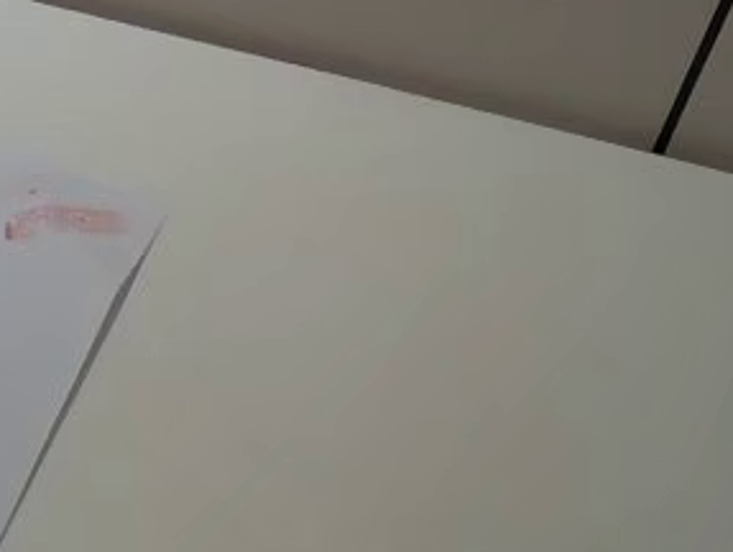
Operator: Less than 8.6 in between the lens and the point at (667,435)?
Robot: no
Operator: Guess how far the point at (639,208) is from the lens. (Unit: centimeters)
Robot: 37.6 cm
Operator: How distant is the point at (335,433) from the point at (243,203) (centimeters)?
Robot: 9.6 cm
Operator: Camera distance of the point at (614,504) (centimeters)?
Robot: 27.0 cm
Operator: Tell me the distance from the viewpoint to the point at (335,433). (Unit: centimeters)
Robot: 26.9 cm
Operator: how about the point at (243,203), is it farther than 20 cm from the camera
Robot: yes
